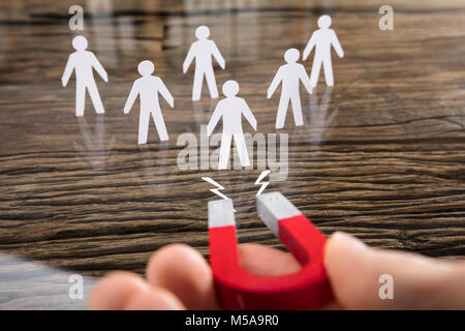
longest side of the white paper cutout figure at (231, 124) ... 1.5 in.
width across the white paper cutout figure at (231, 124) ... 0.9 in.
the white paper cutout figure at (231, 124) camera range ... 14.4 in.
